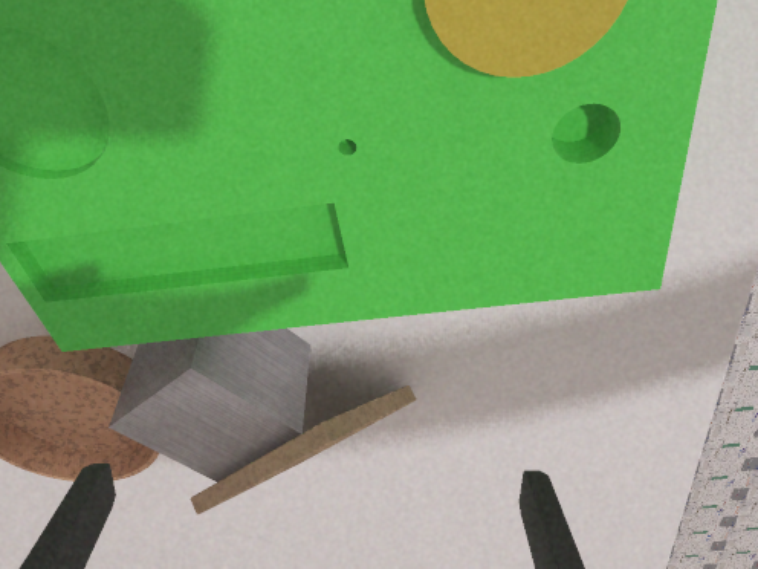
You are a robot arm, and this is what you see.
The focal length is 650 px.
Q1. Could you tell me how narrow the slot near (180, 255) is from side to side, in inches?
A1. 1.0 inches

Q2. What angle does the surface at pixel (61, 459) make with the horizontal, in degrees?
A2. 86°

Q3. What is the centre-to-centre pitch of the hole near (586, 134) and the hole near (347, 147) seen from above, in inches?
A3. 2.6 inches

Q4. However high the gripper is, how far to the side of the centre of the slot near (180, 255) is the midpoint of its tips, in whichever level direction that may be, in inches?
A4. 2.7 inches

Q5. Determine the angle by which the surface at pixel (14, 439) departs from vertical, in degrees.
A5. 4°

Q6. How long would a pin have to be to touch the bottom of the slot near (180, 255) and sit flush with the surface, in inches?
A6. 0.3 inches

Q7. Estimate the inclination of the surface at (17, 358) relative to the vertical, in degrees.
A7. 4°

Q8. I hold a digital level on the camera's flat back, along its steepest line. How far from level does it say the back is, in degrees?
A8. 42°

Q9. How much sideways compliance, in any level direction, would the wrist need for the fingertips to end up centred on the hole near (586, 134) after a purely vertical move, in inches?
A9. 2.6 inches

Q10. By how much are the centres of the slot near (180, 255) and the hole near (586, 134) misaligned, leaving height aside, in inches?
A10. 5.0 inches

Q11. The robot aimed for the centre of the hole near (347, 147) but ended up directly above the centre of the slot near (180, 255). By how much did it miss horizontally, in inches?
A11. 2.6 inches

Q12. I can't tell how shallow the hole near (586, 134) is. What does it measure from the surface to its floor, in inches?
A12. 0.5 inches

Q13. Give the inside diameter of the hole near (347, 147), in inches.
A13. 0.2 inches

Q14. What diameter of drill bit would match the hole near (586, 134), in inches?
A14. 0.7 inches

